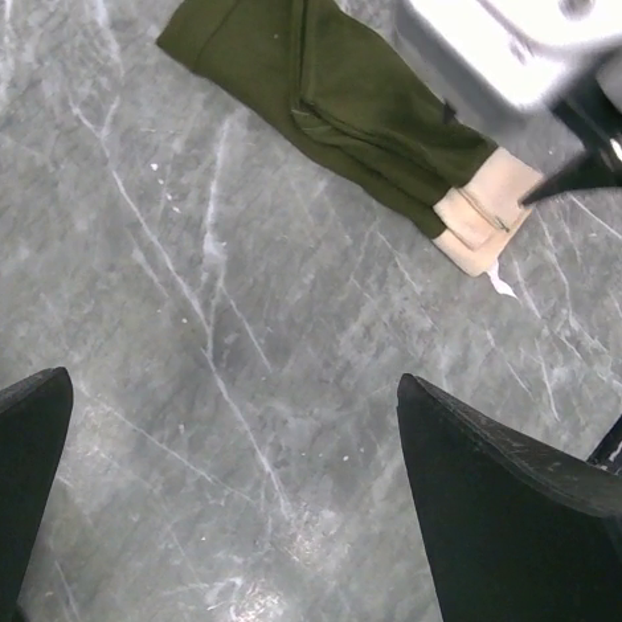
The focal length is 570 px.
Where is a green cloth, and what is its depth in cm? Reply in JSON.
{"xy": [282, 49], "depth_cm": 34.7}
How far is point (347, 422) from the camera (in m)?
0.34
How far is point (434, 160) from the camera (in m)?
0.33
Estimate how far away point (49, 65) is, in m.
0.35
